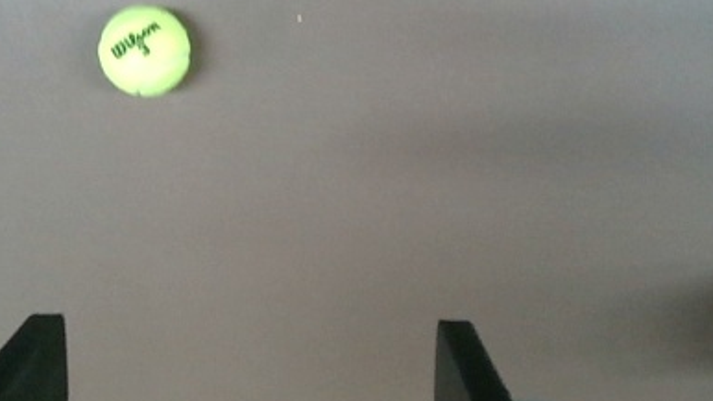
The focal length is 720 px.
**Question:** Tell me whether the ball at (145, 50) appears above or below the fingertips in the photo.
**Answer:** In the photo, the ball at (145, 50) is above the fingertips.

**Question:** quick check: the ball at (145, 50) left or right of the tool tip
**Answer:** With the gripper as reference, the ball at (145, 50) sits to the left.

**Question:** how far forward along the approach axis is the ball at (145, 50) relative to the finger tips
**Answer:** Looking down the gripper's axis, the fingertips are behind the ball at (145, 50) by 14 in.

